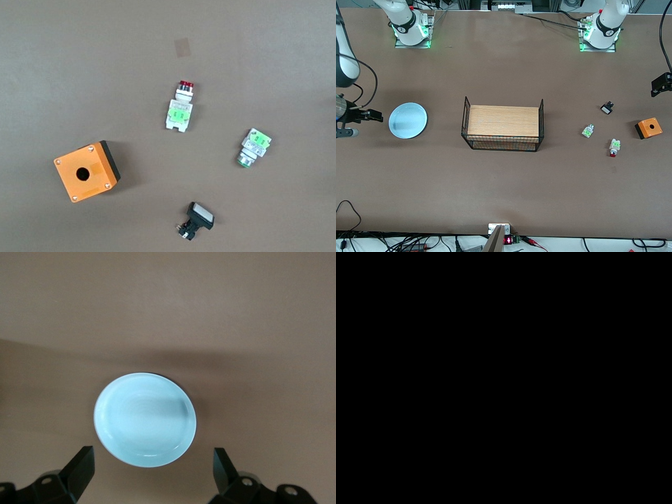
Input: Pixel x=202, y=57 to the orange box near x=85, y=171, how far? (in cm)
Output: roughly 27.2 cm
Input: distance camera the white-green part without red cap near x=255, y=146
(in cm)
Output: roughly 52.4 cm
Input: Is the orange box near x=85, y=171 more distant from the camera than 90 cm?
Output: no
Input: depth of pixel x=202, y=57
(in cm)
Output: roughly 54.6 cm
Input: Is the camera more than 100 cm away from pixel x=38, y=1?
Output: no
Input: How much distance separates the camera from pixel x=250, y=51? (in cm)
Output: roughly 53.8 cm
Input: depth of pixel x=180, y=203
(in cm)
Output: roughly 57.2 cm
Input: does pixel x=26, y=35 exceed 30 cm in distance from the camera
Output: yes
